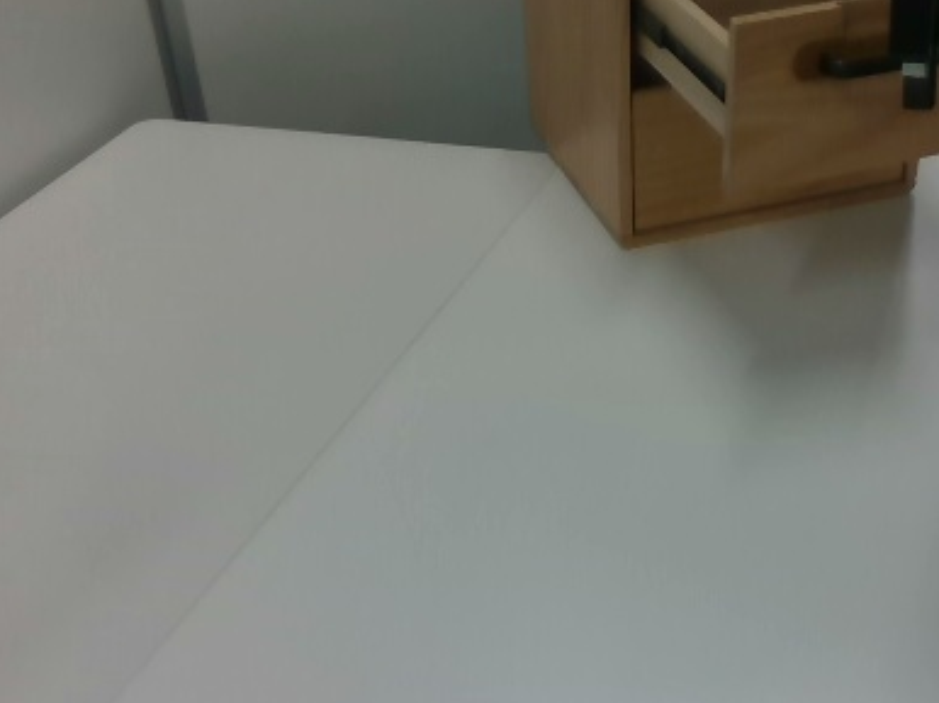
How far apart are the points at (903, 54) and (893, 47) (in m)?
0.008
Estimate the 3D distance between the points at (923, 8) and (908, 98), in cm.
7.2
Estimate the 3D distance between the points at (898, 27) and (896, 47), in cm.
1.3
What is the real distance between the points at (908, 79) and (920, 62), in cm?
1.6
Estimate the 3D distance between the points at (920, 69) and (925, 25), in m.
0.040
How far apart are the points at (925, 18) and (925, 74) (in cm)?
5.0
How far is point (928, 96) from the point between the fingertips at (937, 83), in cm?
5.1
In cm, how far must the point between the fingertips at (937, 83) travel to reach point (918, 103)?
5.5
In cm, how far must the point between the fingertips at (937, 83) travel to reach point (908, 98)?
5.7
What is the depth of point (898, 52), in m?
1.009
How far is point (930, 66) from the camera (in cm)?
102.9
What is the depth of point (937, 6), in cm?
102.7
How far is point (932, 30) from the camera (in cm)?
101.6
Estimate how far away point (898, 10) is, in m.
0.996
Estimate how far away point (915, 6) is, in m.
0.989
